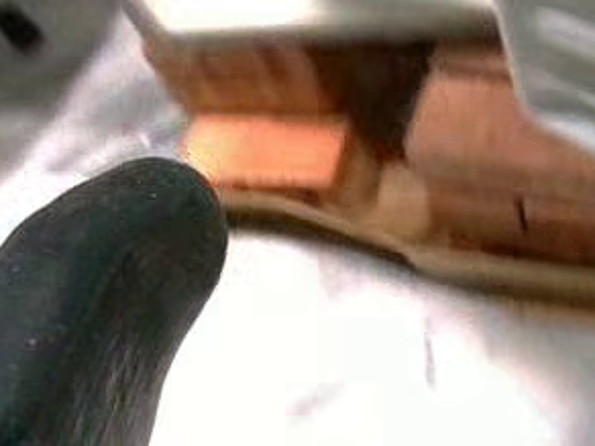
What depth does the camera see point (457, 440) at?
It's roughly 82.1 centimetres from the lens.
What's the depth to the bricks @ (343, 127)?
About 95.3 centimetres from the camera.
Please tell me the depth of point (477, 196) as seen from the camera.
Close to 78.6 centimetres.
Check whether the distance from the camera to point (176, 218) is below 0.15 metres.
Yes
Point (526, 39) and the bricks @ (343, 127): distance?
The distance is about 43.2 centimetres.
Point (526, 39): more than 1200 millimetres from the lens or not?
No
